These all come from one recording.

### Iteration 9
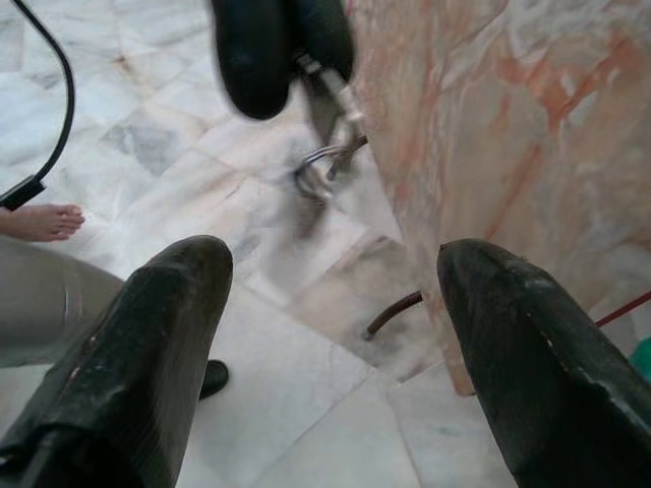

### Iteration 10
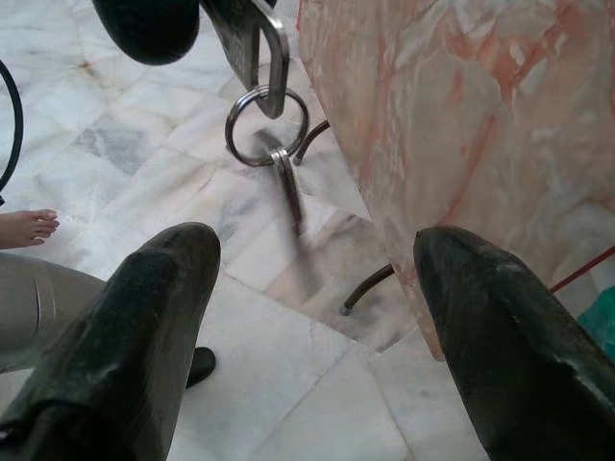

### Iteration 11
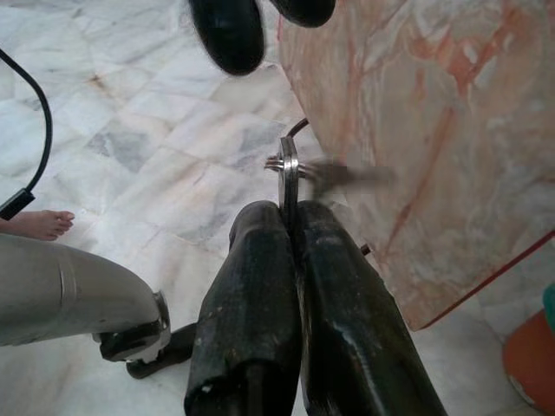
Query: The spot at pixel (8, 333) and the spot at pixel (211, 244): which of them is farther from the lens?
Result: The spot at pixel (211, 244) is the more distant one.
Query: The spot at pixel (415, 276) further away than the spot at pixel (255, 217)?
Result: yes
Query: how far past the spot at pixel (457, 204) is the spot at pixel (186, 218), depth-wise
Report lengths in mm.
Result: Roughly 589 millimetres.
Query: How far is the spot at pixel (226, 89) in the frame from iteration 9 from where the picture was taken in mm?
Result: Depth: 103 millimetres.
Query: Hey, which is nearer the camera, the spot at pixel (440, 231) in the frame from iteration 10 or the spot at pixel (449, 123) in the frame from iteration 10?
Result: The spot at pixel (440, 231) in the frame from iteration 10, I think.
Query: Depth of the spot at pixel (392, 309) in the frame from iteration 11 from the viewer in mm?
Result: Maybe 60 millimetres.
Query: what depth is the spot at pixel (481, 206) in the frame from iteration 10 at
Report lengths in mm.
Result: Estimated at 452 millimetres.
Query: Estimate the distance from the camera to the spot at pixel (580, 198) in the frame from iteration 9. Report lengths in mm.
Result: I'd estimate 376 millimetres.
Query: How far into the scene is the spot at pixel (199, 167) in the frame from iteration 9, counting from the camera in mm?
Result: Around 1164 millimetres.
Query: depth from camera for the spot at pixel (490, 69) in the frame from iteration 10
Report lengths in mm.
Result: The depth is 404 millimetres.
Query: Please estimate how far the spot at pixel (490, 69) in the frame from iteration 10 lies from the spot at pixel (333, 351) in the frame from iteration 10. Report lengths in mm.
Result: About 627 millimetres apart.
